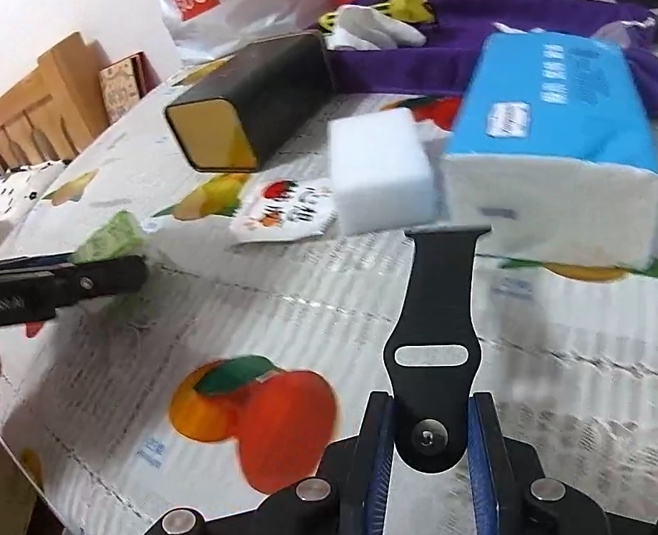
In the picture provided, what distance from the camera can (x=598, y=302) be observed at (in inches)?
6.09

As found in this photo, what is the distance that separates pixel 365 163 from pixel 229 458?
15.1 cm

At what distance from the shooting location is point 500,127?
0.530ft

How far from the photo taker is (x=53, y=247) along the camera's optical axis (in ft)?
1.16

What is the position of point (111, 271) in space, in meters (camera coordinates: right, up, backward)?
(-0.113, 0.000, -0.207)

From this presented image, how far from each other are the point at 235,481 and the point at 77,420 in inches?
4.45

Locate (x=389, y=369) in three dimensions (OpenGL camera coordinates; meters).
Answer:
(0.017, -0.029, -0.122)

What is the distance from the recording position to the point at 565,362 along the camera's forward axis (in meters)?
0.14

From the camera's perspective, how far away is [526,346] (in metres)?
0.15

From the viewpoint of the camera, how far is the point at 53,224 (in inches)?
15.31

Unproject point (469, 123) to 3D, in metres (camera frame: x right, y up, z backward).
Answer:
(0.057, 0.062, -0.173)

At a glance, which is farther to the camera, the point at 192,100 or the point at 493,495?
the point at 192,100

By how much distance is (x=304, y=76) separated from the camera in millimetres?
323

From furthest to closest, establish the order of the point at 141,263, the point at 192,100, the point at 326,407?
the point at 192,100 > the point at 141,263 > the point at 326,407

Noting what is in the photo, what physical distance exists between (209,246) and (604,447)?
23.1cm

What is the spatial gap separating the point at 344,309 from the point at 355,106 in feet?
0.68

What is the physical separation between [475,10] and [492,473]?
500 millimetres

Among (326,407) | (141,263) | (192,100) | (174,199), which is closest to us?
(326,407)

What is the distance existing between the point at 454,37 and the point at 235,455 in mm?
423

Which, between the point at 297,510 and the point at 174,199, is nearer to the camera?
the point at 297,510

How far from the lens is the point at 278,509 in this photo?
0.07m

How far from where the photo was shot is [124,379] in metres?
0.21

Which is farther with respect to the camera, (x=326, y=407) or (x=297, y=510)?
(x=326, y=407)
